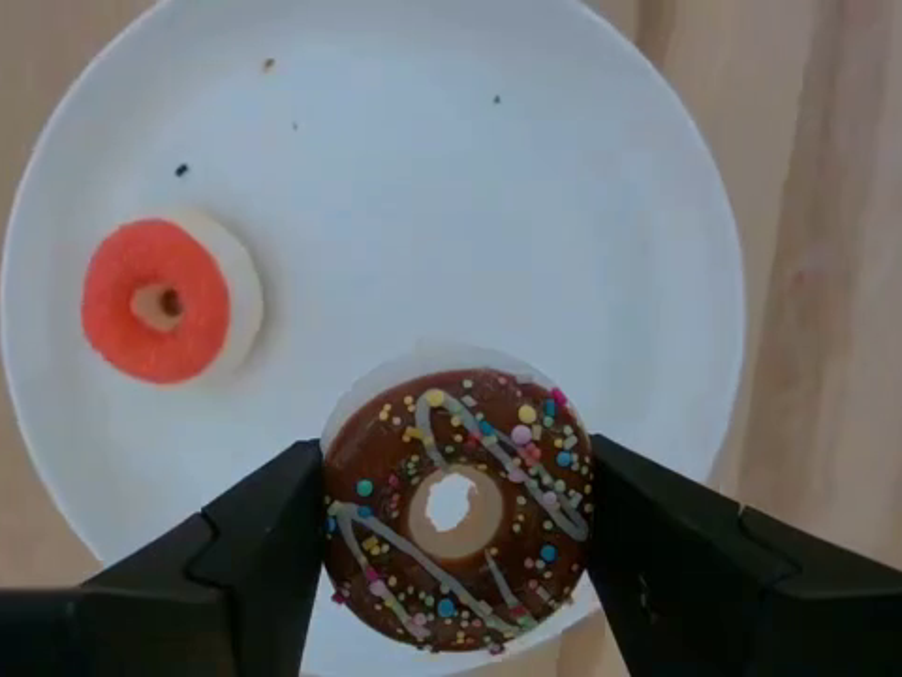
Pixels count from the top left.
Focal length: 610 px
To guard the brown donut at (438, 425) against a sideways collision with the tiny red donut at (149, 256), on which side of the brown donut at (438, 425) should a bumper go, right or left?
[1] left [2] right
[1]
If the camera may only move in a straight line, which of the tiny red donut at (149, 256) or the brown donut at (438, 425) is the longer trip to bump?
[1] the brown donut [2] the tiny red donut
[2]
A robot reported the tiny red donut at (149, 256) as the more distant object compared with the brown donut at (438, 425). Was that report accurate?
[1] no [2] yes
[2]
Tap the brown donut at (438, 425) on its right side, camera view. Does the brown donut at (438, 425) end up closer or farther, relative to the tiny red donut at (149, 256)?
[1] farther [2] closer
[2]
